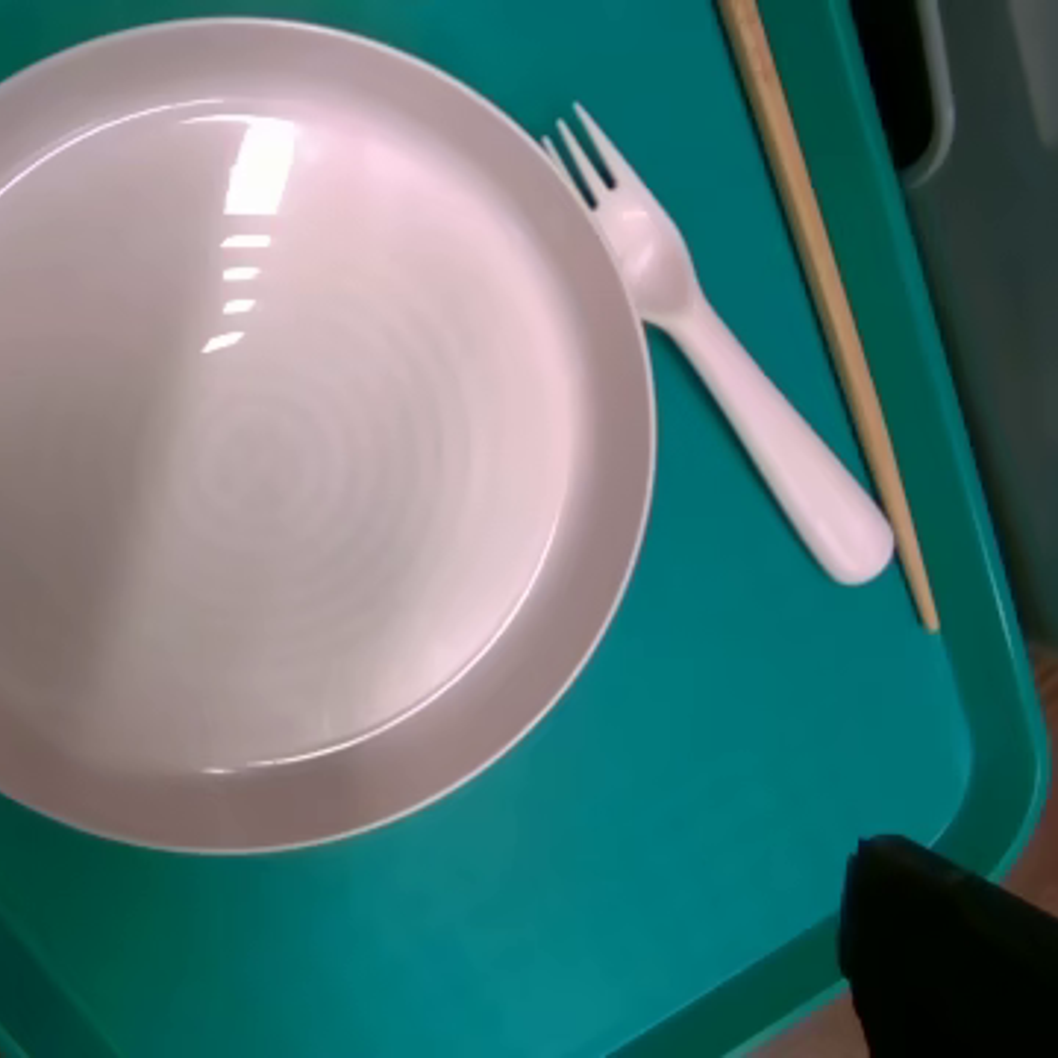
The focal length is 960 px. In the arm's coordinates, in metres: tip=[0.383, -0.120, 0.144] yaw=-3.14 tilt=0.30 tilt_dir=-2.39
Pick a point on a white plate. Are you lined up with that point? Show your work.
White plate: at (227, 412)
Spot straight below the gripper: (254, 524)
Offset right in the picture ≈ -0.005 m
Offset up in the picture ≈ 0.027 m
Picture right, in the arm's axes = (cos(yaw), sin(yaw)) = (cos(-3.14), sin(-3.14)) = (-1.000, -0.002)
Picture up, in the arm's axes = (-sin(yaw), cos(yaw)) = (0.002, -1.000)
Move = offset right * picture right + offset up * picture up = -0.005 * (-1.000, -0.002) + 0.027 * (0.002, -1.000) = (0.005, -0.027) m
Goal = tip + move = (0.383, -0.120) + (0.005, -0.027) = (0.388, -0.147) m
Length of the move = sqrt(0.005^2 + (-0.027)^2) = 0.027 m
Lined up (within 0.02 m)? 0.027 >= 0.02, so no
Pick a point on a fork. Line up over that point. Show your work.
Fork: at (836, 515)
Spot straight below the gripper: (254, 524)
Offset right in the picture ≈ 0.159 m
Offset up in the picture ≈ -0.003 m
Picture right, in the arm's axes = (cos(yaw), sin(yaw)) = (cos(-3.14), sin(-3.14)) = (-1.000, -0.002)
Picture up, in the arm's axes = (-sin(yaw), cos(yaw)) = (0.002, -1.000)
Move = offset right * picture right + offset up * picture up = 0.159 * (-1.000, -0.002) + (-0.003) * (0.002, -1.000) = (-0.159, 0.003) m
Goal = tip + move = (0.383, -0.120) + (-0.159, 0.003) = (0.224, -0.117) m
Length of the move = sqrt((-0.159)^2 + 0.003^2) = 0.159 m
Lined up before the move (within 0.02 m)? 0.159 >= 0.02, so no
